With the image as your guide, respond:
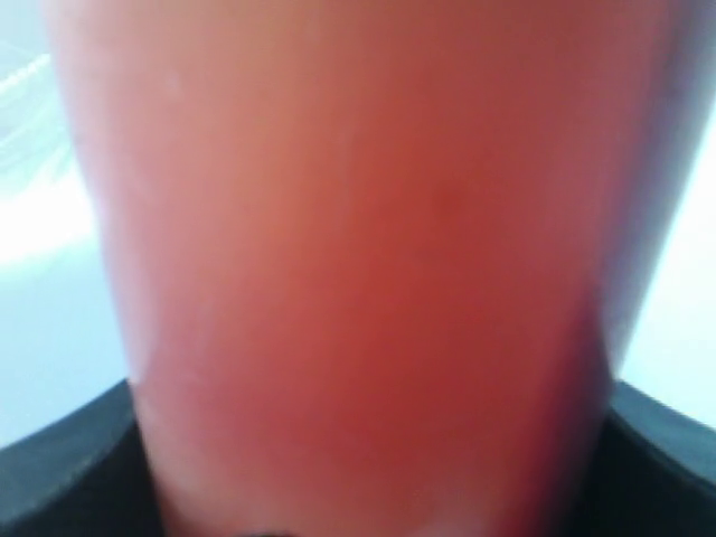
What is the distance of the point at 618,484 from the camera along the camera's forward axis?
0.080 metres

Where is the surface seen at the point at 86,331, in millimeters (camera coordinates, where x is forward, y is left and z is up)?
(389, 189, -62)

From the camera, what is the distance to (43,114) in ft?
1.357

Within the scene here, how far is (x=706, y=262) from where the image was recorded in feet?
1.096

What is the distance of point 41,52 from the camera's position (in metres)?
0.420

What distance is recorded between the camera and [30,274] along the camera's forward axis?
1.272 feet

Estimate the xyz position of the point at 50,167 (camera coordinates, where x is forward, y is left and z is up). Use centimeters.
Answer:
(40.7, 22.3, 5.6)

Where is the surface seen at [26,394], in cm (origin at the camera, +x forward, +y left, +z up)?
(37.6, 22.3, -10.2)

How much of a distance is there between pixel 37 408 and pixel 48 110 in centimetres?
21.5

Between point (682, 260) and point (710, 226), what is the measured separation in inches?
1.14

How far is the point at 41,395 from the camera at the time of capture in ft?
1.239

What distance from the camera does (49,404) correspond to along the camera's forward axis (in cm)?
37.8

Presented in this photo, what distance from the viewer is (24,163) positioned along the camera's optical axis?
406mm

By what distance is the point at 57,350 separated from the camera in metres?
0.384
